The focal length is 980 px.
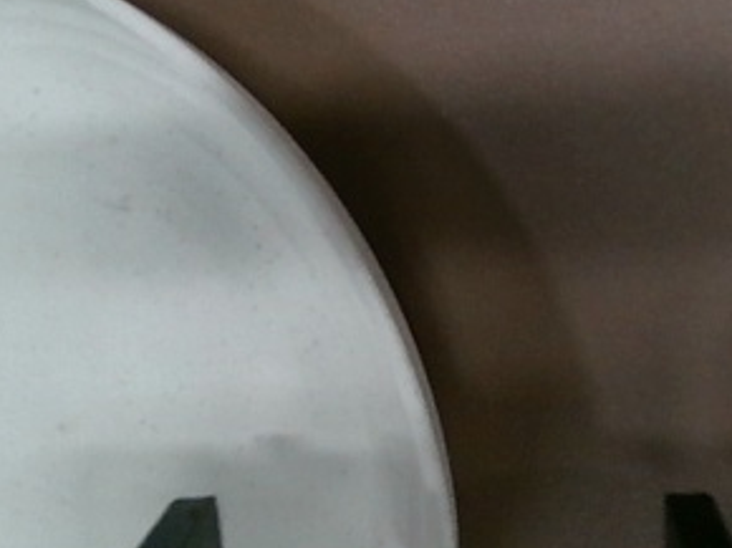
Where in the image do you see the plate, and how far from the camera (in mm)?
(23,327), 219 mm

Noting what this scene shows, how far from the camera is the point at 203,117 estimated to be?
17.8 centimetres

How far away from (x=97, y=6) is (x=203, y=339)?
0.066 meters

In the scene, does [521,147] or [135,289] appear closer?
[521,147]

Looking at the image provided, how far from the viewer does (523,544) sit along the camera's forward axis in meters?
0.177

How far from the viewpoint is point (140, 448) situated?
0.213 m

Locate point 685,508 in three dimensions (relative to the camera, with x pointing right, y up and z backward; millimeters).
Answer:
(47, -35, -144)

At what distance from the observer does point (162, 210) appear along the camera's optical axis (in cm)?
19.1

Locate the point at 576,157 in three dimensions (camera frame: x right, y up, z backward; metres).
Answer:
(0.033, 0.018, -0.151)

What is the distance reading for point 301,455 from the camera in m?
0.192

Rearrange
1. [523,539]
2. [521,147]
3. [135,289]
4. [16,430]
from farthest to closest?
[16,430] → [135,289] → [523,539] → [521,147]

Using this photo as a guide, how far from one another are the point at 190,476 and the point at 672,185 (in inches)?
4.59

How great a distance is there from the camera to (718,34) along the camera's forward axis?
0.134 metres

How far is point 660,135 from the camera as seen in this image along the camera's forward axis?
14.4 centimetres

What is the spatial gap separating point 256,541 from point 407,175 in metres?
0.084

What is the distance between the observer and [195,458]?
20.7 cm

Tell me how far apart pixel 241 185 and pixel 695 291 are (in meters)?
0.082

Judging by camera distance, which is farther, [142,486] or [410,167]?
[142,486]
